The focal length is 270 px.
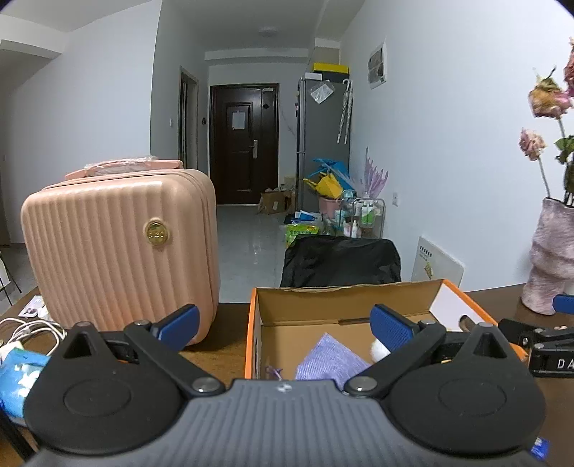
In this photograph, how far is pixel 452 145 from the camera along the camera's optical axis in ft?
3.382

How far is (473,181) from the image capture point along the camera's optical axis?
2.988 feet

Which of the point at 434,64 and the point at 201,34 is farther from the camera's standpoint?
the point at 201,34

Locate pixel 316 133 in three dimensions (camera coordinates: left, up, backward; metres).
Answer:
(-0.326, 1.151, -2.710)

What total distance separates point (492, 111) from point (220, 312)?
1142mm

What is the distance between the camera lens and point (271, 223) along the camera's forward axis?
3.631 meters

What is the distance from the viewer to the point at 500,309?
416 millimetres

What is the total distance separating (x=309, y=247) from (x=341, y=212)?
1167mm

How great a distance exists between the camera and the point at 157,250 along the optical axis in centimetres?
28.5

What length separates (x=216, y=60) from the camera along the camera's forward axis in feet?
11.980

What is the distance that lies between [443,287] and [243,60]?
4695mm

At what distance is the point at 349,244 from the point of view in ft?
3.732

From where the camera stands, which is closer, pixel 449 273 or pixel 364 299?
pixel 364 299

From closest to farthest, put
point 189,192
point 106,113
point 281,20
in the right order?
point 189,192 < point 106,113 < point 281,20

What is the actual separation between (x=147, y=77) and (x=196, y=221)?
2571mm

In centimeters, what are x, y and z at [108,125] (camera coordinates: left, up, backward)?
(177.6, 115.2, -206.9)

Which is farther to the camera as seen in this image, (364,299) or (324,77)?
(324,77)

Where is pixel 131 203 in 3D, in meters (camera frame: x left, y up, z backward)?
(0.174, 0.042, -0.264)

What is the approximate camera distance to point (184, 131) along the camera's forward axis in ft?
10.693

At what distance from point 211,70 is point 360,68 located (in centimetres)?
290.8

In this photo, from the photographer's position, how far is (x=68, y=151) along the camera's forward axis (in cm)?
208.6

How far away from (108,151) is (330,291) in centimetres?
273.5

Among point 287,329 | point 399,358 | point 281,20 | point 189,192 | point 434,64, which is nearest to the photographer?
point 399,358
